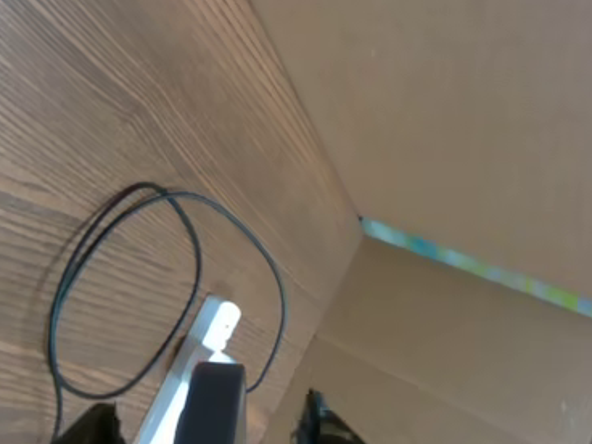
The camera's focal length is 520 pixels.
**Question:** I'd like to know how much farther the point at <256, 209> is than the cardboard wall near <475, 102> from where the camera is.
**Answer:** 0.132m

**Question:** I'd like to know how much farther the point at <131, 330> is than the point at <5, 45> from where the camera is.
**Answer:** 0.199m

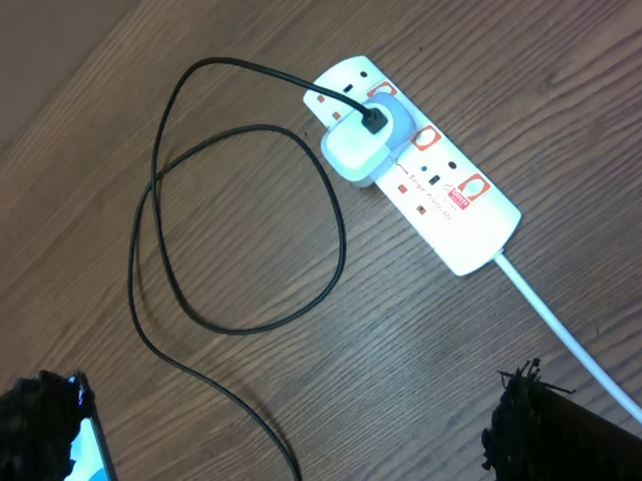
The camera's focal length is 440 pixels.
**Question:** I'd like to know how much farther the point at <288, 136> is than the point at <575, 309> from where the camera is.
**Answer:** 0.085m

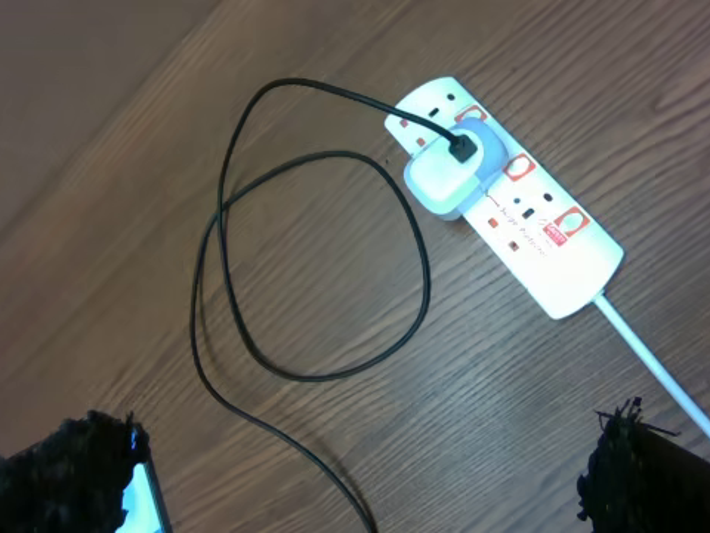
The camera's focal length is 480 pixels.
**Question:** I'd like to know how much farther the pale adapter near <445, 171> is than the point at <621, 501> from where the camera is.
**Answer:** 0.247m

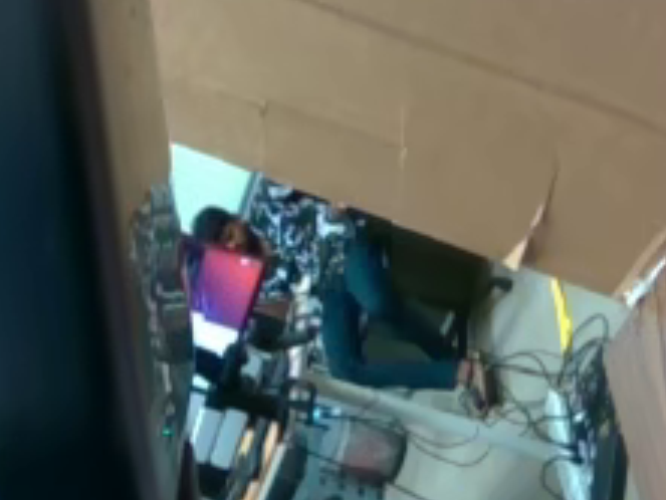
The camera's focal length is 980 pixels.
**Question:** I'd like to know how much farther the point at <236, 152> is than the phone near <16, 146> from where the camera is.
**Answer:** 0.794m

